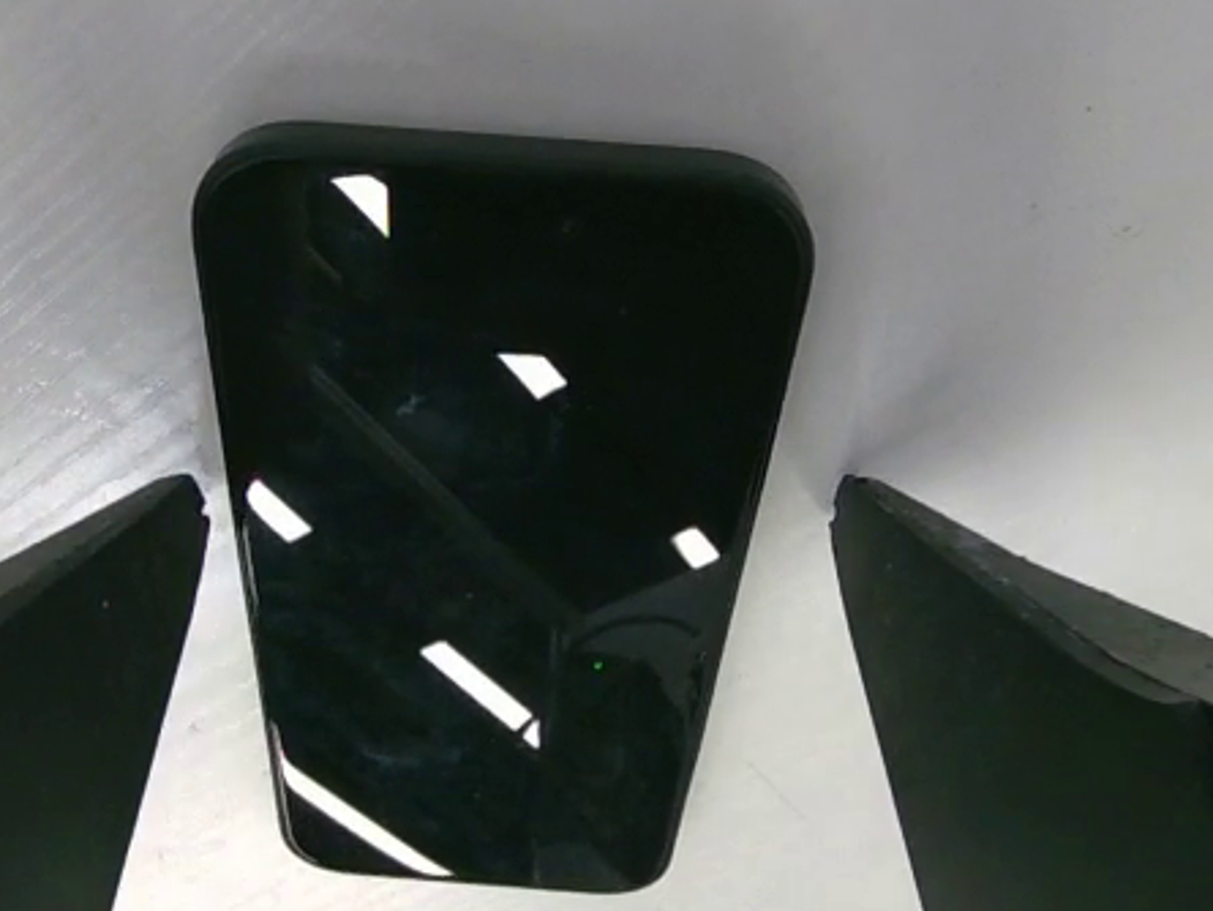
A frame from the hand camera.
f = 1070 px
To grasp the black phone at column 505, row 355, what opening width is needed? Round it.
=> 7 cm.
